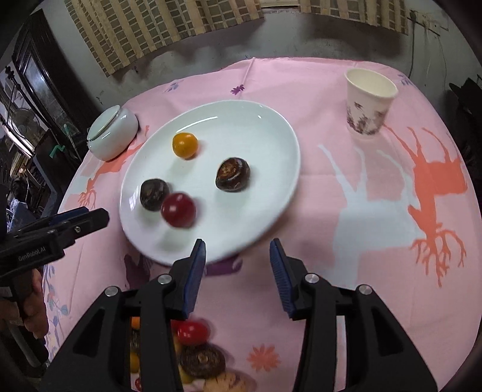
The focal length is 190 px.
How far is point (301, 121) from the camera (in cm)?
24.8
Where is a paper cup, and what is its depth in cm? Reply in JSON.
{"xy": [372, 93], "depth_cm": 13.9}
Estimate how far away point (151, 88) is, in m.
0.901
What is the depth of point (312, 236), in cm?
17.5
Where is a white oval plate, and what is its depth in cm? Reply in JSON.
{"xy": [246, 130], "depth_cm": 25.8}
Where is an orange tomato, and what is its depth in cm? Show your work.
Location: (184, 143)
Endpoints: (185, 132), (185, 159)
Span in the image = 159 - 132 = 27 px
True span ~ 3.8 cm
Depth = focal length * true span / span in the image = 190 * 3.8 / 27 = 26.7 cm
